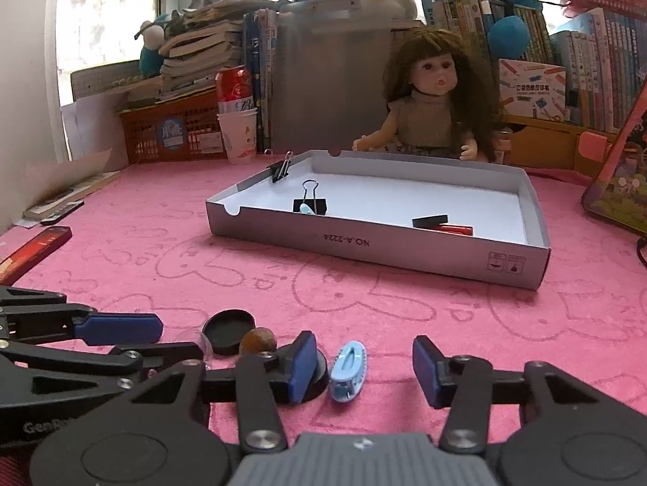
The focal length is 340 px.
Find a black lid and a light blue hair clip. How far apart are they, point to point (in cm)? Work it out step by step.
Black lid: pixel (228, 326), depth ≈ 19.7 cm
Light blue hair clip: pixel (348, 370), depth ≈ 16.1 cm
Gap across the image ≈ 7.7 cm
Depth gap = 19.7 - 16.1 = 3.6 cm
Distance = √(gap across the image² + depth gap²) = √(7.7² + 3.6²) = 8.5 cm
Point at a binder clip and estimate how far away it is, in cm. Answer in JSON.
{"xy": [309, 201], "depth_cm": 34.0}
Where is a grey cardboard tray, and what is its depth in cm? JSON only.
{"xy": [368, 245], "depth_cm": 26.0}
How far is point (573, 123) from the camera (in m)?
0.465
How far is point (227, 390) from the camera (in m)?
0.084
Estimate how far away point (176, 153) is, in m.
0.680
